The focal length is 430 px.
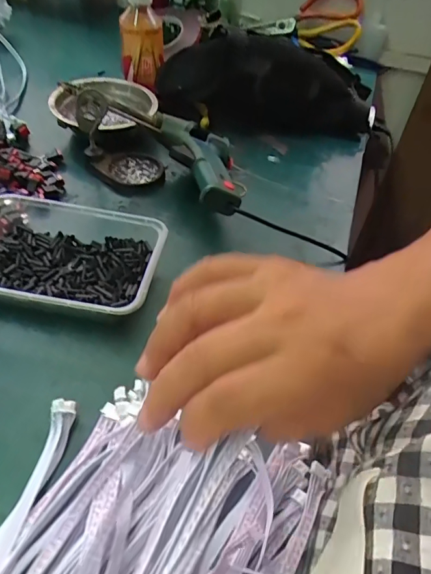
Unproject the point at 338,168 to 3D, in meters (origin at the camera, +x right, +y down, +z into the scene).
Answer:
(0.149, -0.144, 0.525)

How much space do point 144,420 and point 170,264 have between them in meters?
0.233

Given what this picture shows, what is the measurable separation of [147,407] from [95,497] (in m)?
0.102

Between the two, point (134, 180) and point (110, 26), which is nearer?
point (134, 180)

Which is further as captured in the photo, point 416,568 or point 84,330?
point 84,330

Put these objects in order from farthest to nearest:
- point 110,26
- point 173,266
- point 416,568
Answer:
point 110,26, point 173,266, point 416,568

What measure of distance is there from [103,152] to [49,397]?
29.3 centimetres

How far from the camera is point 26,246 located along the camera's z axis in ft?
1.274

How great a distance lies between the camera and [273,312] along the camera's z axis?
0.180 m

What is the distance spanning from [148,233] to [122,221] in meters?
0.026

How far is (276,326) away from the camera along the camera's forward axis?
0.175m

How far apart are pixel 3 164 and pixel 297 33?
0.491 meters

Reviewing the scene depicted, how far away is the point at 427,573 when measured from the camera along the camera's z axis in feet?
0.439

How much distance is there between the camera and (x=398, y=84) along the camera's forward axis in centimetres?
62.8

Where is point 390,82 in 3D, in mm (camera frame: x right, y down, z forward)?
(254, -296, 626)

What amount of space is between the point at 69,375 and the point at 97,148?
27.2cm

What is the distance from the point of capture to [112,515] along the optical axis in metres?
0.246

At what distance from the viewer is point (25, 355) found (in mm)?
334

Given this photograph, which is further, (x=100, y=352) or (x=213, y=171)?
(x=213, y=171)

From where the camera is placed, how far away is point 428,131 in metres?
0.742

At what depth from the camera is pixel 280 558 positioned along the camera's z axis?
0.801 feet

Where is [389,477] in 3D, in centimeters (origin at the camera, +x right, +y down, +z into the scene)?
(6.5, 7.1, 16.0)

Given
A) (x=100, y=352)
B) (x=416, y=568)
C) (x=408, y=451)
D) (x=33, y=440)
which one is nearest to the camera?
(x=416, y=568)
